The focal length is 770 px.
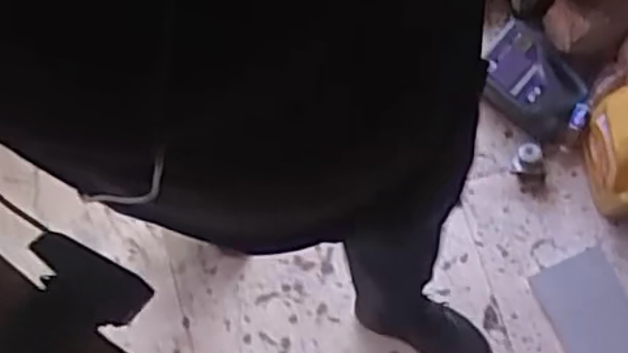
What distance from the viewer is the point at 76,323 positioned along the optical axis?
0.466 metres

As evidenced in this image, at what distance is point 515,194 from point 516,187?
0.013 m

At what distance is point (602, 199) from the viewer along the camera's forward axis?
1.355 m

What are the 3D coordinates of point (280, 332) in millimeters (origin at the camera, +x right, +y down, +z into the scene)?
(-61, 290, 1445)

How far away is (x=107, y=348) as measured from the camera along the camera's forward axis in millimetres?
478

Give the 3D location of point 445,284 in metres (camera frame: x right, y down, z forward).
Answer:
(0.248, 0.202, 1.421)

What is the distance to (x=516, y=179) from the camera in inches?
57.16

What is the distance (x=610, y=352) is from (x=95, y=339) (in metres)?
1.139

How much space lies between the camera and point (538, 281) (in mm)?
1419

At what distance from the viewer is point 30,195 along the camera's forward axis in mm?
1530

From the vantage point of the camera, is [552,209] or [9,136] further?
[552,209]

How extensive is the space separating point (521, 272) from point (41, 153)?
109.1 cm

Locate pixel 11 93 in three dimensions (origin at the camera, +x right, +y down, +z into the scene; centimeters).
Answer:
(-18.7, -5.2, 50.4)

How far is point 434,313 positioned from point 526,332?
195 millimetres

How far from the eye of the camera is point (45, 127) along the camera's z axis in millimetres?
517

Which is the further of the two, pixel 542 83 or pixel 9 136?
pixel 542 83

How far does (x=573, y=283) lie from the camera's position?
1407 mm

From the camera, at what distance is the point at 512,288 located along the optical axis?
142.3cm

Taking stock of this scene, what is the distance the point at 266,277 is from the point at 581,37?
2.460ft

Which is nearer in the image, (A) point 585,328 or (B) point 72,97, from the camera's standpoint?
(B) point 72,97

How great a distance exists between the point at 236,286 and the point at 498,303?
492 mm
